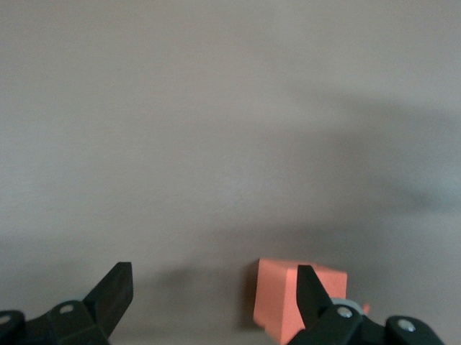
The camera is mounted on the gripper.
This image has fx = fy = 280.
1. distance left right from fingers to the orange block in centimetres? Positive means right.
+4.6
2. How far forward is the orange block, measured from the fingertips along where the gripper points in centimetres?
6.1
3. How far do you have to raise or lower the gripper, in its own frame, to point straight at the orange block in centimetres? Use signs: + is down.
+5.7
